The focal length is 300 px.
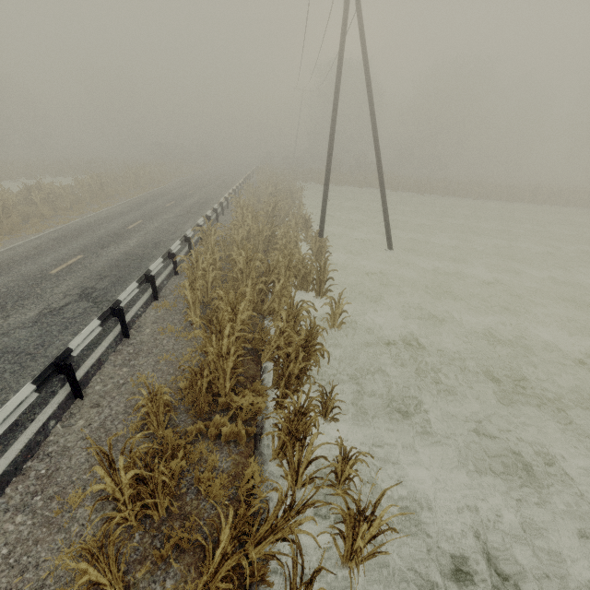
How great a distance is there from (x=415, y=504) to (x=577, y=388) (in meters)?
6.12

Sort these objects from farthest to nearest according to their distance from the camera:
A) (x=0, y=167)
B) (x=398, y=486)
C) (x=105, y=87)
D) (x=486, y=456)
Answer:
(x=105, y=87), (x=0, y=167), (x=486, y=456), (x=398, y=486)

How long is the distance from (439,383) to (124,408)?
7169 millimetres

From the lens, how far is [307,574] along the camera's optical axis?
400 cm

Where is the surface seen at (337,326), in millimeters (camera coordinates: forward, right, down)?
(8859, 1287, 955)

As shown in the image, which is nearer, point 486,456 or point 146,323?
point 486,456

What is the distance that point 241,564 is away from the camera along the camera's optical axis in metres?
3.48

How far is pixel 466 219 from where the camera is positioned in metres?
25.6

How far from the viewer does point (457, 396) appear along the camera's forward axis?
7.14 m

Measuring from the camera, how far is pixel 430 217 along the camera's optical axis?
26.5 meters

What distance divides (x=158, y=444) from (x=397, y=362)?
241 inches

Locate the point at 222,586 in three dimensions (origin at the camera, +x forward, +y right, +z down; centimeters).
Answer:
(323, -79, 319)

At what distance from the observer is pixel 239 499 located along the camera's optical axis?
446 centimetres

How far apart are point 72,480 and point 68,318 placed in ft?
15.9

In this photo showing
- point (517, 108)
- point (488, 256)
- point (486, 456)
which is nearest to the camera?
point (486, 456)

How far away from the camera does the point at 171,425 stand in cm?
538

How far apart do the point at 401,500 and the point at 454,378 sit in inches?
153

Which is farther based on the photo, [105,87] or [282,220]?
[105,87]

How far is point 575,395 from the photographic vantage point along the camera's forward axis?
7453 mm

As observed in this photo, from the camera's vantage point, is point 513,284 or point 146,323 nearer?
point 146,323

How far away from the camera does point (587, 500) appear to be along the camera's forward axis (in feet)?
16.9
